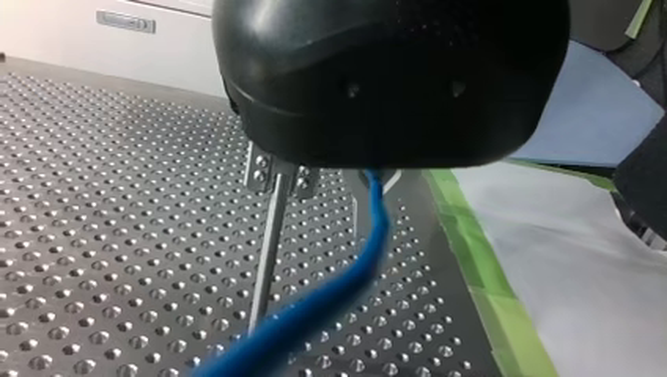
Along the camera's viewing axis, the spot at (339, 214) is 431 millimeters out.
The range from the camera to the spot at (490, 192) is 574 millimeters.
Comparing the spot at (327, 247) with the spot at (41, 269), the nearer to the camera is the spot at (41, 269).
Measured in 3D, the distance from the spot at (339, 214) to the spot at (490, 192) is 232 millimeters.
